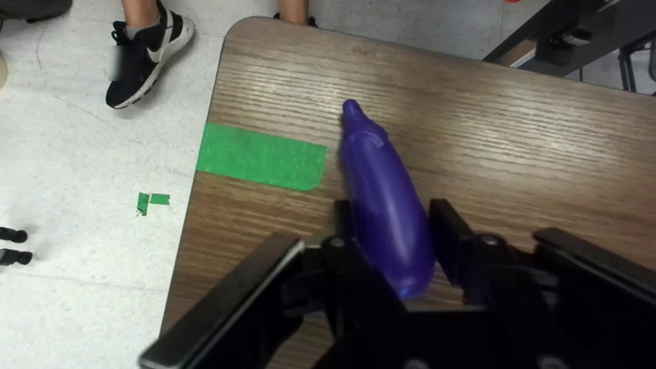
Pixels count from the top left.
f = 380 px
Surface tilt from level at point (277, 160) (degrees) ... 1
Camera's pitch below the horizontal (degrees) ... 88
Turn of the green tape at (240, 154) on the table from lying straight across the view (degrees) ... 11
